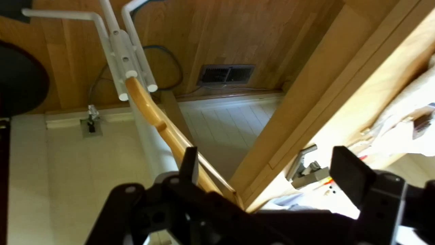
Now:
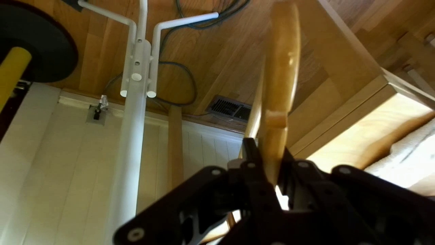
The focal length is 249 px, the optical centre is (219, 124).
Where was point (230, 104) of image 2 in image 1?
[219, 70]
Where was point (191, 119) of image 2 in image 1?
[185, 99]
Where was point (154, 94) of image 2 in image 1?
[155, 87]
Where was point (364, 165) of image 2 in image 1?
[401, 86]
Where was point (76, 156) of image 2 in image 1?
[89, 175]
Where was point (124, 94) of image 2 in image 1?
[124, 97]
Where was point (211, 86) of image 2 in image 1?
[195, 57]
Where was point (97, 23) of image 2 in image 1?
[52, 30]
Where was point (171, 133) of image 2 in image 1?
[172, 120]
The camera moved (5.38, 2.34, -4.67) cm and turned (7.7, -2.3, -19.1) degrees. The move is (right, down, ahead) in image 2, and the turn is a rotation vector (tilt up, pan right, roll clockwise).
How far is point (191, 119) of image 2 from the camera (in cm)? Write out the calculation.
In image 1: (185, 99)
Lens distortion: small
Without the rotation = (185, 99) rotated by (-7.7, 2.3, 19.1) degrees = (200, 124)
Shift in x = 200 - 191 = 9 px, too small to triangulate
Depth: about 138.1 cm
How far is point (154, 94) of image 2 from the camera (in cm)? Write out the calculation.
In image 1: (155, 87)
Lens distortion: small
Without the rotation = (155, 87) rotated by (-7.7, 2.3, 19.1) degrees = (176, 104)
Shift in x = 176 - 154 = 22 px
Pixels from centre = 176 - 219 = -43 px
Depth = (focal length * move right - pixels from centre * move ahead) / shift = (249 * 5.38 - (-43) * (-4.67)) / 22 = (1339.62 - 200.81) / 22 = 1138.81 / 22 = 51.8 cm
